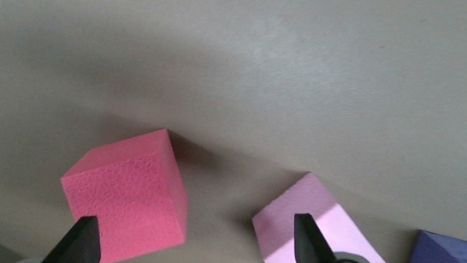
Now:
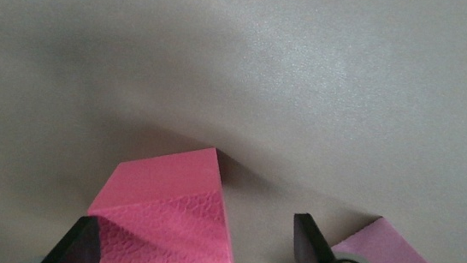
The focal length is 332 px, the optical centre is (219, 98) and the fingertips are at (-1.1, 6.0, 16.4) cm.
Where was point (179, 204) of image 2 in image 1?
[128, 165]
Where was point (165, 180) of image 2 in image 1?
[122, 153]
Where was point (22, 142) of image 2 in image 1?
[11, 141]
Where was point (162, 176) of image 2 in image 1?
[120, 152]
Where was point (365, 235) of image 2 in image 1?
[296, 187]
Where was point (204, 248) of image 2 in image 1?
[151, 198]
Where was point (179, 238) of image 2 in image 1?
[131, 192]
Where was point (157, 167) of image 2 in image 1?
[118, 147]
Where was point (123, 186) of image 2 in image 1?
[90, 161]
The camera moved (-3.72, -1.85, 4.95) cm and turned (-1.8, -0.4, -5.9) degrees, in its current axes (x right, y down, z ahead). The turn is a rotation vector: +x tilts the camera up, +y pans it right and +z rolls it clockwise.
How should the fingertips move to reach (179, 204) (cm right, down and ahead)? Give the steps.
Match in image 1: (128, 165)
Lens distortion: small
Corrected for the turn = (128, 165) rotated by (1.8, 0.4, 5.9) degrees = (125, 145)
Shift in y = 145 - 204 = -59 px
Pixels from centre = 145 - 98 = 47 px
Depth = (focal length * move down - pixels from centre * move ahead) / shift = (332 * (-1.85) - 47 * 4.95) / (-59) = (-614.2 - 232.65) / (-59) = -846.85 / (-59) = 14.4 cm
Right of the camera = (x - centre x) * depth / focal length = (179 - 219) * 14.4 / 332 = -1.7 cm
Down from the camera = (y - centre y) * depth / focal length = (204 - 98) * 14.4 / 332 = 4.6 cm
Offset = (right, down, depth) - fingertips = (-1.7, 4.6, 14.4) - (-1.1, 6.0, 16.4) = (-0.6, -1.4, -2.0) cm
Between the fingers? maybe
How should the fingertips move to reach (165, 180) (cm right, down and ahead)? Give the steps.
Match in image 1: (122, 153)
Lens distortion: small
Corrected for the turn = (122, 153) rotated by (1.8, 0.4, 5.9) degrees = (120, 132)
Shift in y = 132 - 180 = -48 px
Pixels from centre = 132 - 98 = 34 px
Depth = (focal length * move down - pixels from centre * move ahead) / shift = (332 * (-1.85) - 34 * 4.95) / (-48) = (-614.2 - 168.3) / (-48) = -782.5 / (-48) = 16.3 cm
Right of the camera = (x - centre x) * depth / focal length = (165 - 219) * 16.3 / 332 = -2.7 cm
Down from the camera = (y - centre y) * depth / focal length = (180 - 98) * 16.3 / 332 = 4.0 cm
Offset = (right, down, depth) - fingertips = (-2.7, 4.0, 16.3) - (-1.1, 6.0, 16.4) = (-1.6, -2.0, -0.1) cm
Between the fingers? no
